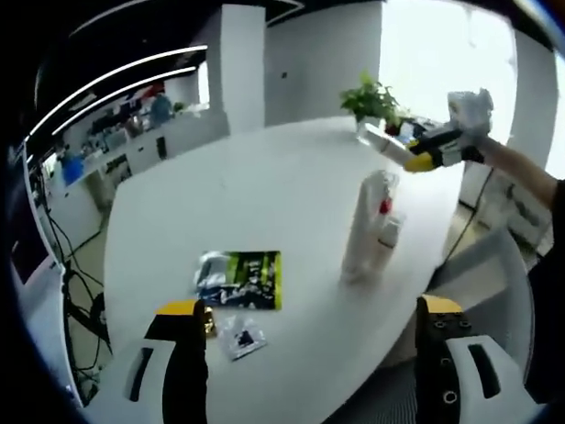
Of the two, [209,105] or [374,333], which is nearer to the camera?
[374,333]

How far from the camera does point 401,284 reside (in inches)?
10.51

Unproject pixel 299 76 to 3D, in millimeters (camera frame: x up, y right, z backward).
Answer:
(2027, 195, -2393)

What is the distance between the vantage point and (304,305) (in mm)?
266

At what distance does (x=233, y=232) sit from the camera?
40.8cm

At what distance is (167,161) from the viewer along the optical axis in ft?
2.86

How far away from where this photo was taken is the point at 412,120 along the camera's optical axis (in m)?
0.98

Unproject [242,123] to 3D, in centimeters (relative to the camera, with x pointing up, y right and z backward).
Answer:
(130.2, -61.4, -262.8)

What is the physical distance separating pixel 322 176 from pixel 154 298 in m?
0.55

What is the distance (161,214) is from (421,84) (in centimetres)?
257.6

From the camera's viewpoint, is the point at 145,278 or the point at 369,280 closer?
the point at 369,280

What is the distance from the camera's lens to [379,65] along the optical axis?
163.8 cm

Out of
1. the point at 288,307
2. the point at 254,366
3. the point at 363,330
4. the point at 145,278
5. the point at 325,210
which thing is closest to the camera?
the point at 254,366

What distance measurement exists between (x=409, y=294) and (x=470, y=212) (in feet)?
7.08

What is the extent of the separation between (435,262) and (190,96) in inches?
193.40

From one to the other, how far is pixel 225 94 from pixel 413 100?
92.97 inches

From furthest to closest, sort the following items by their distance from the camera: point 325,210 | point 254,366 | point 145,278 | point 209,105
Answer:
point 209,105 → point 325,210 → point 145,278 → point 254,366

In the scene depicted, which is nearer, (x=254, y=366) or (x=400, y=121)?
(x=254, y=366)

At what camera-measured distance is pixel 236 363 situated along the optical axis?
196mm

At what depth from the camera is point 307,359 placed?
0.20m

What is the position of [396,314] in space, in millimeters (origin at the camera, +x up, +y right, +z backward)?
(-156, 169, -227)

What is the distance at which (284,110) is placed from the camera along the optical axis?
2872mm

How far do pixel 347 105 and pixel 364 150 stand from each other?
38.4 cm
